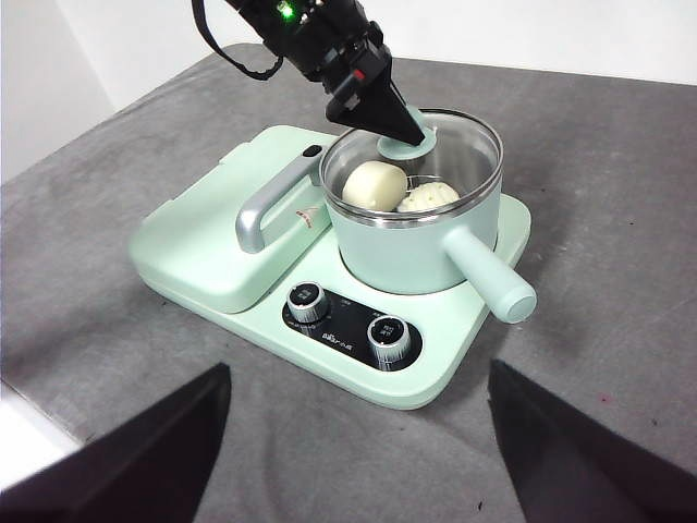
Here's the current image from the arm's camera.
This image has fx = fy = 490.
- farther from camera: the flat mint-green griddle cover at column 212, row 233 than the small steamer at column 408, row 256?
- Yes.
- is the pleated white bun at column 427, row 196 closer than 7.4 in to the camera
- No.
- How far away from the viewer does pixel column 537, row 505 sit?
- I'd estimate 3.8 in.
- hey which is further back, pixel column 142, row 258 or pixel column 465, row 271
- Pixel column 142, row 258, I'd say.
